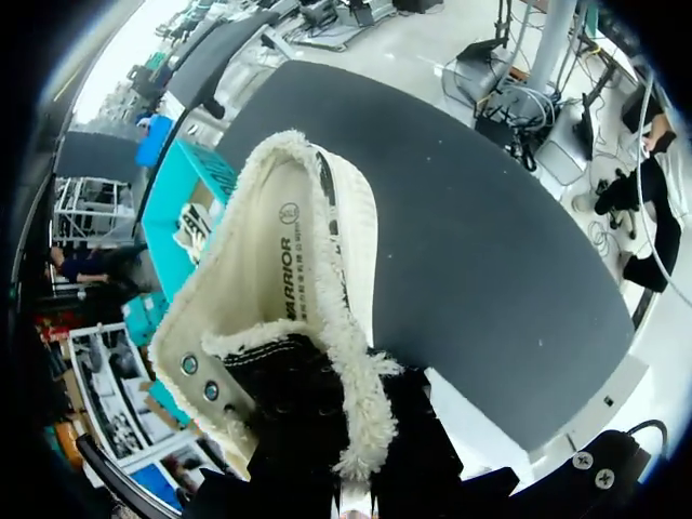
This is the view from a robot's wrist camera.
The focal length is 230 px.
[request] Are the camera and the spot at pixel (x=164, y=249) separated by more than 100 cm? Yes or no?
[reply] No
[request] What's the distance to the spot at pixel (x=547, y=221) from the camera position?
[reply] 27.7 cm
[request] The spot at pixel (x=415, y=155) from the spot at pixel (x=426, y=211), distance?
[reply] 10.4 cm
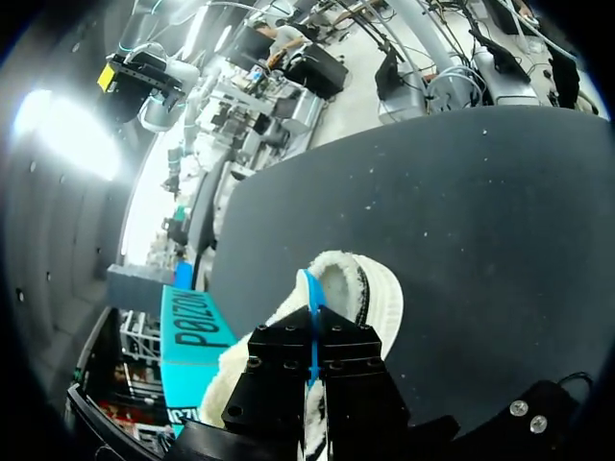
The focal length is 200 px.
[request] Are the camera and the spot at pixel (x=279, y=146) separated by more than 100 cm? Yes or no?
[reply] Yes
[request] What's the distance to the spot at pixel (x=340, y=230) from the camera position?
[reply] 21.4 cm
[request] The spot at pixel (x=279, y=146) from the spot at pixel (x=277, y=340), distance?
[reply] 232.9 cm
